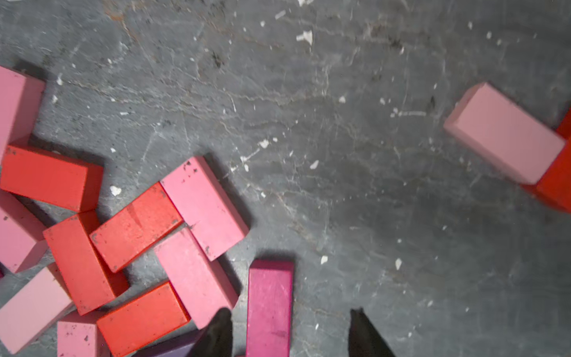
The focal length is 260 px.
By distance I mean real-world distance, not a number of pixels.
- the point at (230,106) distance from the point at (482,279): 0.203 meters
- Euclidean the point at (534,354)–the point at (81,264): 0.312 meters
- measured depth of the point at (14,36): 0.194 meters
